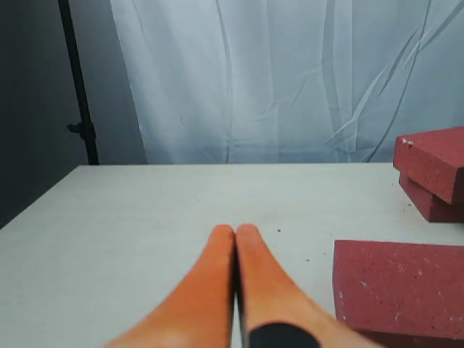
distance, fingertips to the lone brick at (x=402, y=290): 26 cm.
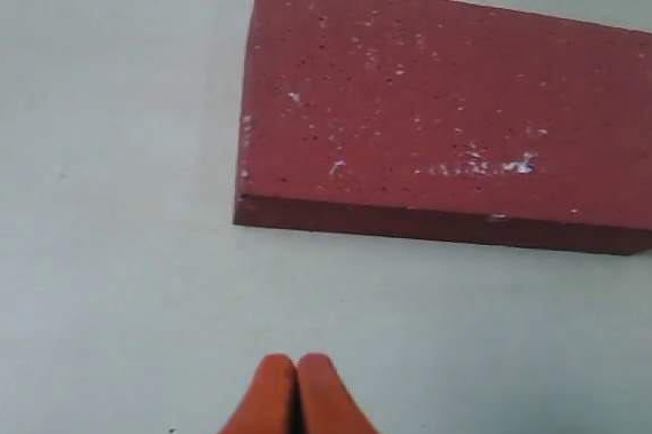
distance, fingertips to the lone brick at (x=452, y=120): 21 cm.
